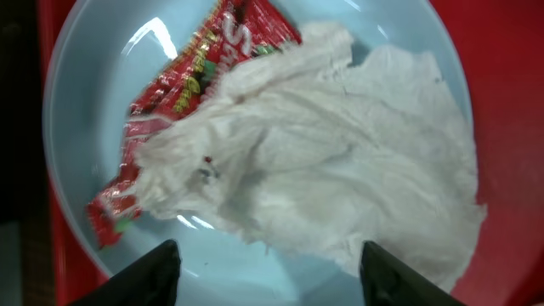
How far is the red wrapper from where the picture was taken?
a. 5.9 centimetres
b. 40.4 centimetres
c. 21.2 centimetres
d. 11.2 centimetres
d.

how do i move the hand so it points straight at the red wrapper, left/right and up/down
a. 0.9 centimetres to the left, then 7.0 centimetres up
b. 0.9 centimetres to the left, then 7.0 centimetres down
a.

